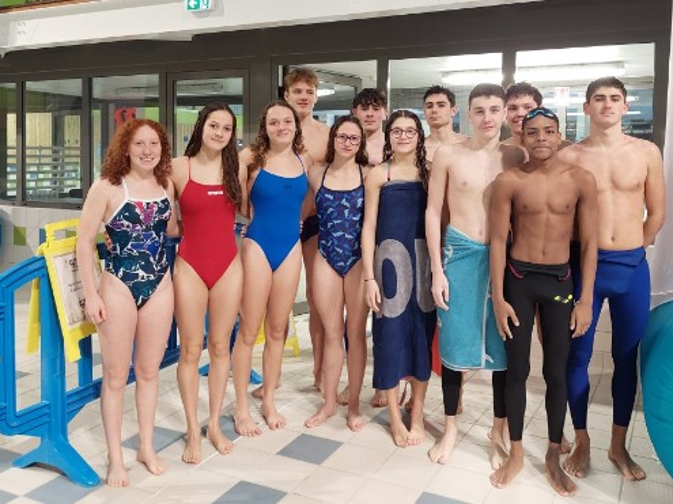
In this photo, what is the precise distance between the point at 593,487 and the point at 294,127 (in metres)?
2.09

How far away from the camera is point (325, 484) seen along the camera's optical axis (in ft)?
9.37

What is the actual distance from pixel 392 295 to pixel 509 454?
0.91 m

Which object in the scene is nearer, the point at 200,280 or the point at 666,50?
the point at 200,280

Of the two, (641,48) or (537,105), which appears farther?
(641,48)

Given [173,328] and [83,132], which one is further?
[83,132]

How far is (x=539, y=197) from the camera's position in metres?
2.64

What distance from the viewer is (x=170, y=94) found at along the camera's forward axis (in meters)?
6.69

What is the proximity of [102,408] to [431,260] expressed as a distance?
60.9 inches

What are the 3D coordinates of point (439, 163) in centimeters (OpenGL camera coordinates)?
(46, 39, -295)

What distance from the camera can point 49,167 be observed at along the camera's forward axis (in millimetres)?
7880

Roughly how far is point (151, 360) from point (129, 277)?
385mm

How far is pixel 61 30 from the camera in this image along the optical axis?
6.28 metres

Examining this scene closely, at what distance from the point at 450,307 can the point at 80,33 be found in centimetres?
481

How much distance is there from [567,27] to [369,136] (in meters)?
2.07

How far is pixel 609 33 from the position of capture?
4.70 metres

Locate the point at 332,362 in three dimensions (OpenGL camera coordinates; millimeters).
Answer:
(-21, -572, -3493)

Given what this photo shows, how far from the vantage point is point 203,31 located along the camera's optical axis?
5.62 meters

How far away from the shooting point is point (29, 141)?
26.0 ft

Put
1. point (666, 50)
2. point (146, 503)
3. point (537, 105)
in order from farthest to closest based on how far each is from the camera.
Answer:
point (666, 50) > point (537, 105) > point (146, 503)

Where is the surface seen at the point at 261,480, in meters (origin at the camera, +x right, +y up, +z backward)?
(-0.32, -0.98, -2.89)

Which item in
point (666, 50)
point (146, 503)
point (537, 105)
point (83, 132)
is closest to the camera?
point (146, 503)

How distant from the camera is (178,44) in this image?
259 inches
